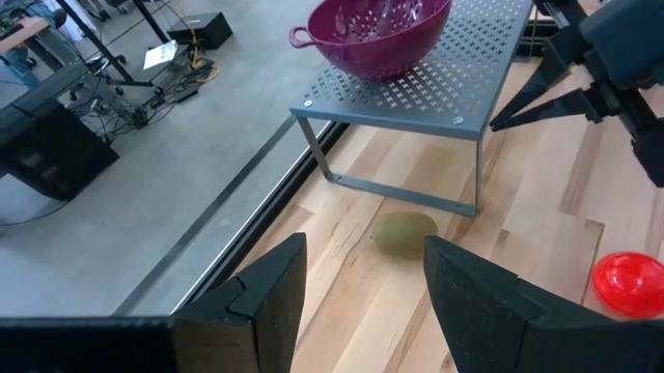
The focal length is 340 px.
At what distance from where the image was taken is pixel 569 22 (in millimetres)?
247

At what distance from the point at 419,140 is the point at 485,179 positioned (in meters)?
0.114

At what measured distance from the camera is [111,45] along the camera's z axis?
3542 mm

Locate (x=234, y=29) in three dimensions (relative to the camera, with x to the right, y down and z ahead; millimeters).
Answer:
(-985, -1580, 3294)

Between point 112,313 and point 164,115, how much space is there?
1.590 metres

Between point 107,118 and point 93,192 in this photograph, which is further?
point 107,118

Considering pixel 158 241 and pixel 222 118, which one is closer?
pixel 158 241

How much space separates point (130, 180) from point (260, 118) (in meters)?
0.955

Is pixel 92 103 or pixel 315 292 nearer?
pixel 315 292

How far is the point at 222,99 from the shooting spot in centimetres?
250.4

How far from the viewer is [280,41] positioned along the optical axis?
2.840m

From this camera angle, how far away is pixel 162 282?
5.213ft

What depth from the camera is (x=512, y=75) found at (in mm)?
521

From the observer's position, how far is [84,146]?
2.208 m

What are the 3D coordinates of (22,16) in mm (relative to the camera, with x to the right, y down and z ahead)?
(-2181, -1212, 2330)

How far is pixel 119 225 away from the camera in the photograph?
1949mm

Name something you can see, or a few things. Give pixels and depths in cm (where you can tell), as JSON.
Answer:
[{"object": "purple colander", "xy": [376, 36]}, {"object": "brown kiwi", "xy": [406, 230], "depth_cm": 35.6}, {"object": "pink-red ball", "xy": [628, 282], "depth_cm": 27.3}]

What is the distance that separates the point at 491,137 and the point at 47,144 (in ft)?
8.396
